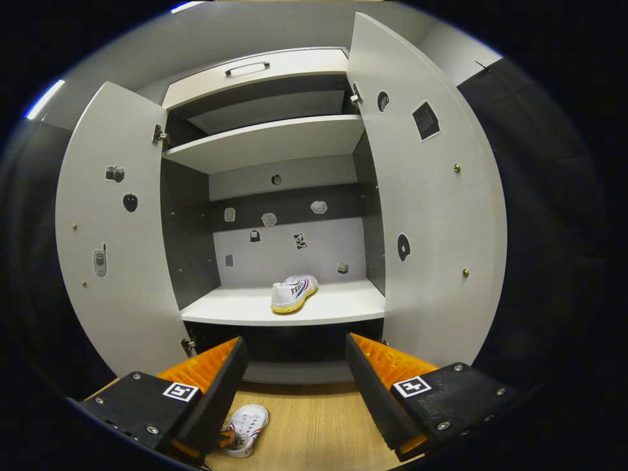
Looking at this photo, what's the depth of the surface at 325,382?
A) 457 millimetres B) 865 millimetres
A)
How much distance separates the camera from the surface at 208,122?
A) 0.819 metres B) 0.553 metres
B)
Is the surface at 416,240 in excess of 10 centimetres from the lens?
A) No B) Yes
B)
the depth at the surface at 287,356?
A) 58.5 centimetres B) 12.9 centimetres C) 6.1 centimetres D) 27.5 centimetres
A)
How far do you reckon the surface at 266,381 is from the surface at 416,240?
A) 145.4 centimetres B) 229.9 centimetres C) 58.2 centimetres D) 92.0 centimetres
C)
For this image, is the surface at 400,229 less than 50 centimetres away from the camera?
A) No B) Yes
B)
